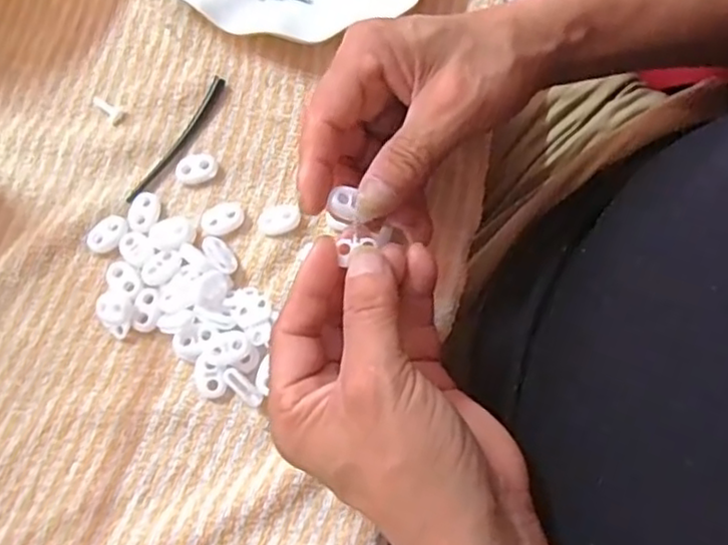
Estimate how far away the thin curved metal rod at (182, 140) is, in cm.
37.9
